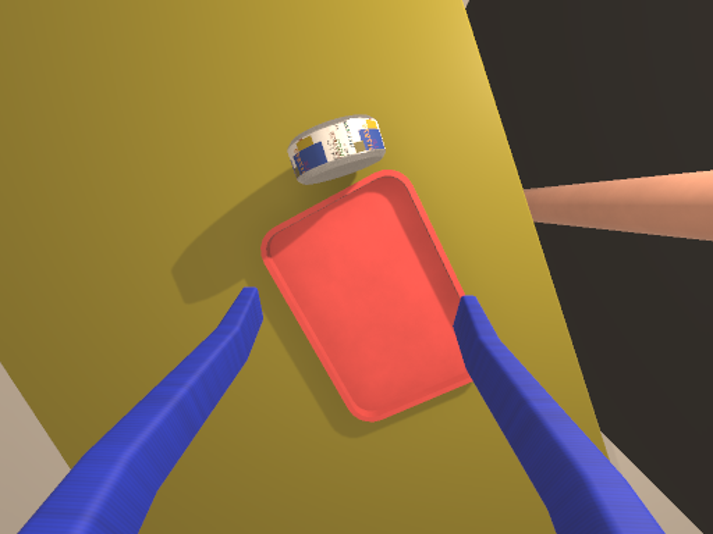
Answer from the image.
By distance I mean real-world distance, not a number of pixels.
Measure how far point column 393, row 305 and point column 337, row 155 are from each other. 18 cm
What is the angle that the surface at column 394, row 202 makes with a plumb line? 90 deg
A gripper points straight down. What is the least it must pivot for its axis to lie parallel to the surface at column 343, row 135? 75 deg
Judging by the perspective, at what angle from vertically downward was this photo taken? 12 deg
